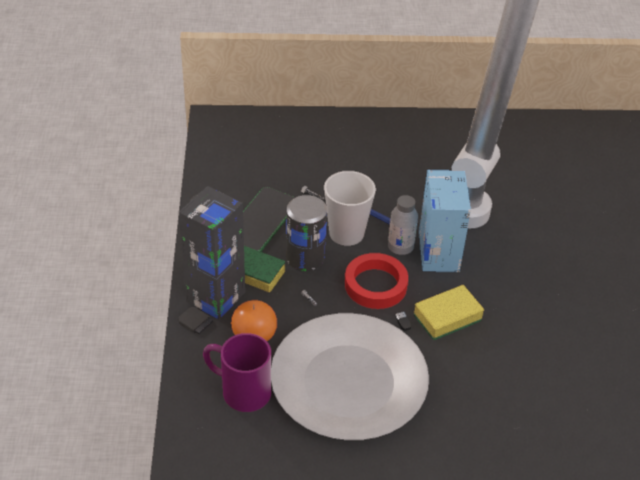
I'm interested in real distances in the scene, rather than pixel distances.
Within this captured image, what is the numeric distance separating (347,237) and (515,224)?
31.3cm

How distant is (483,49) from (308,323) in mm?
696

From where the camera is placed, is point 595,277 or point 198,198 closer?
point 198,198

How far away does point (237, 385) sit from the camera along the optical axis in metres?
1.500

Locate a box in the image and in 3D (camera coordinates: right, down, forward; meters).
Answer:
(213, 251), at (-0.162, 0.017, 1.560)

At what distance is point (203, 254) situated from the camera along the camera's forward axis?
1581 mm

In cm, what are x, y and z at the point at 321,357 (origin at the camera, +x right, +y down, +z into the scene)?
(0.2, 18.5, 161.7)

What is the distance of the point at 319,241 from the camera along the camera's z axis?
170.9cm

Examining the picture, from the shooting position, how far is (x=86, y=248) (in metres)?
2.970

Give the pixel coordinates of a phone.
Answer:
(264, 217)

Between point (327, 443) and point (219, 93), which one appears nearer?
point (327, 443)

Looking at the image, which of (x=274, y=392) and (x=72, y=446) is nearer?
(x=274, y=392)

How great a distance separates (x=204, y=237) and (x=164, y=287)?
4.440ft

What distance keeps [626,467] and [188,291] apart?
726 millimetres

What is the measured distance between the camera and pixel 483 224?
184.2 cm

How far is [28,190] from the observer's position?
3135 mm

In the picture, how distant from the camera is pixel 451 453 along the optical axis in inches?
59.21

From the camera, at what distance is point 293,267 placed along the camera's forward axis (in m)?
1.750

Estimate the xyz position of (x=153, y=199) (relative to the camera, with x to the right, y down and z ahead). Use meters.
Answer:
(-0.506, -0.123, 3.125)
